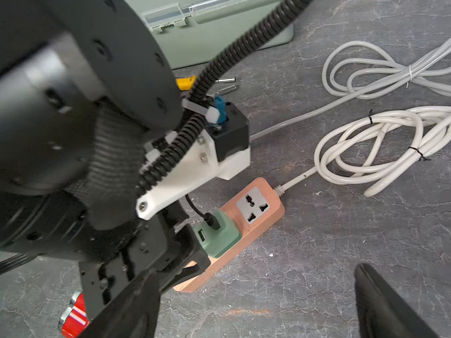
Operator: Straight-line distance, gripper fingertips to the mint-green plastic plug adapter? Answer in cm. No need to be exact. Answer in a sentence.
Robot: That's about 19 cm.
